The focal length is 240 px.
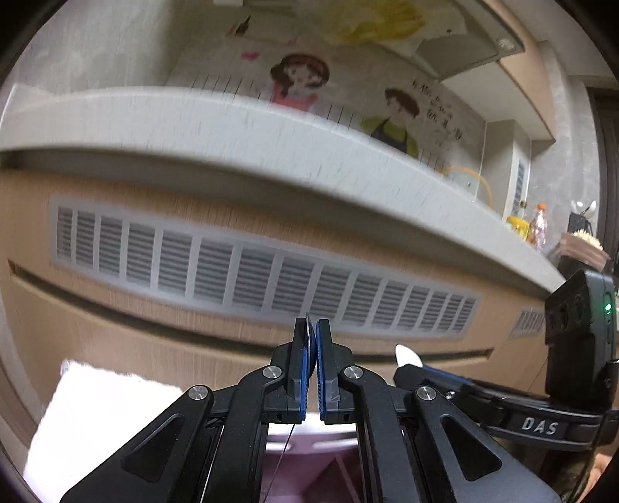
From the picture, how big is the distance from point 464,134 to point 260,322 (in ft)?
3.808

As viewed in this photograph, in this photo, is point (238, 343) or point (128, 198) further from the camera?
point (238, 343)

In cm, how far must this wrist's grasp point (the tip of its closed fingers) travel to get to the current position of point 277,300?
9.0

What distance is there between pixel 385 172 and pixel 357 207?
43 mm

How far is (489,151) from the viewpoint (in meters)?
0.820

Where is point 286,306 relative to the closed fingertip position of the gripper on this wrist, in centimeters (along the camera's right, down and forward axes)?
(-2.2, 0.7, 8.8)

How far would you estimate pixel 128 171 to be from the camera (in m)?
0.153

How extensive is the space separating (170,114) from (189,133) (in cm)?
2.5

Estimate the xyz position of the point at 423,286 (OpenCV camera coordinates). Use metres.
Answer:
(0.130, 0.029, 0.252)

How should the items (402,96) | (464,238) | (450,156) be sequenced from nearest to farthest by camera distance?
1. (464,238)
2. (402,96)
3. (450,156)

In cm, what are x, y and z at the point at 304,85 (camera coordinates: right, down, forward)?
(-2.0, -59.3, 64.3)

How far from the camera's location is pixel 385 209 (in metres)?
0.191

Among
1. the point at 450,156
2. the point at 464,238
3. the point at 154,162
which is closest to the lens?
the point at 154,162

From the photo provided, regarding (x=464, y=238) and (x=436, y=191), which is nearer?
(x=436, y=191)

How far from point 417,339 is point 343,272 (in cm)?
14.9

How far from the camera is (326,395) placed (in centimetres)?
7.7

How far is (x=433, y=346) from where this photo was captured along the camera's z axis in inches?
11.31

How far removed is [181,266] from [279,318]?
10.3 centimetres

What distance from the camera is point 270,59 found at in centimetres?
58.7

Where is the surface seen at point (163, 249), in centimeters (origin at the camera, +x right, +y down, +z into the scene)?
(-12.8, -1.1, 17.9)

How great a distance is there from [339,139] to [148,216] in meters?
0.171

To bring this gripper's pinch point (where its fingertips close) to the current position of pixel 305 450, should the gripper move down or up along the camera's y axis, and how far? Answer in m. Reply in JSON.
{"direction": "down", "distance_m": 0.101}

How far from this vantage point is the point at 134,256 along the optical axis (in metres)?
0.173

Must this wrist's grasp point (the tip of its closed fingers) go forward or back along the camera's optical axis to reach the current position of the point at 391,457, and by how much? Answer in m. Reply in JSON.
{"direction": "back", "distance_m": 0.084}

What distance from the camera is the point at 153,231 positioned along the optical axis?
6.80 inches

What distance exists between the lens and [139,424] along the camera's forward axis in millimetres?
162

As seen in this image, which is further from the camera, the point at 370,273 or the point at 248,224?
the point at 370,273
